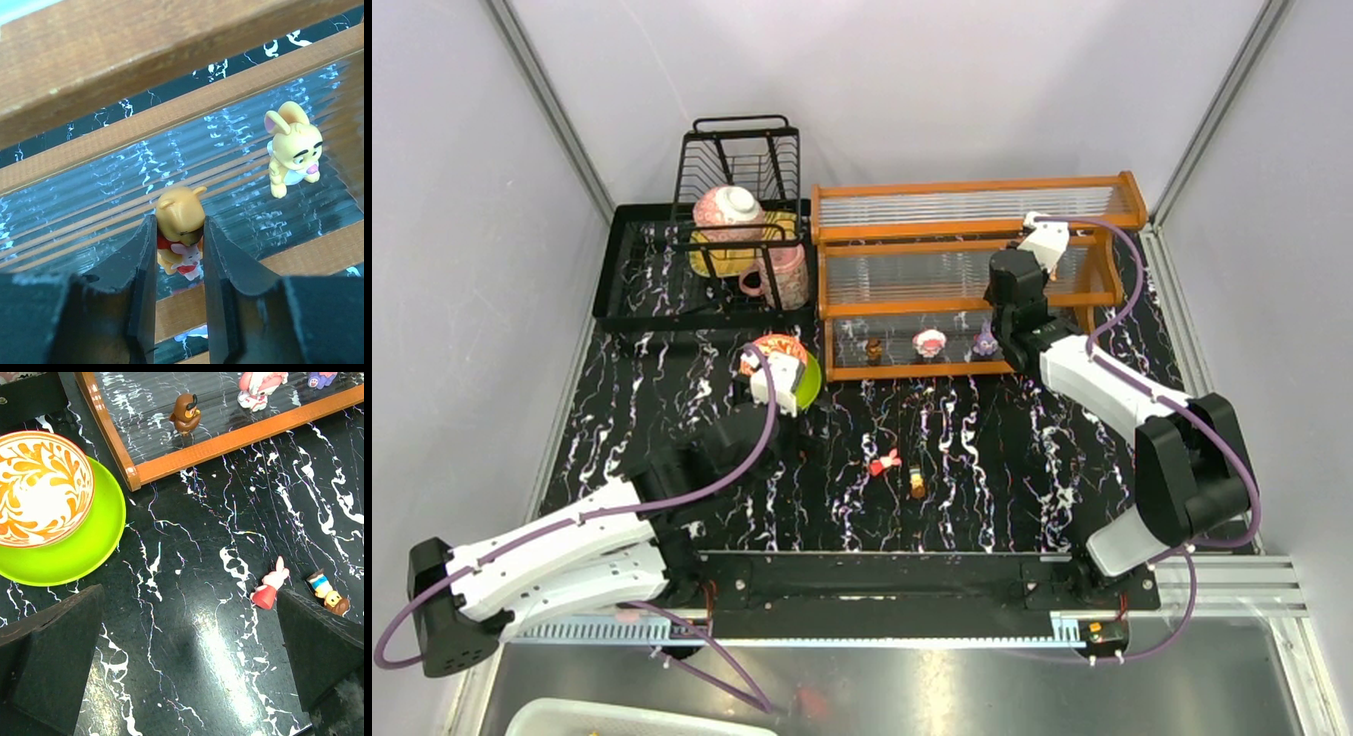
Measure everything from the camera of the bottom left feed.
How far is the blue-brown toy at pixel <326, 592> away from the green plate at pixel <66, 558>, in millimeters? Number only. 277
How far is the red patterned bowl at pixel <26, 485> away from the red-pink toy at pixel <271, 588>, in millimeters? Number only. 272
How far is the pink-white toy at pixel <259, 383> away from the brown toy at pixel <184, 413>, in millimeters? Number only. 89
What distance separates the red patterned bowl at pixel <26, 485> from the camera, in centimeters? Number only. 30.0
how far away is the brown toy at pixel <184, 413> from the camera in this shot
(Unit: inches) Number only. 12.0
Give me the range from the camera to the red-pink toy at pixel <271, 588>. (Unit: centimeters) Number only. 30.6
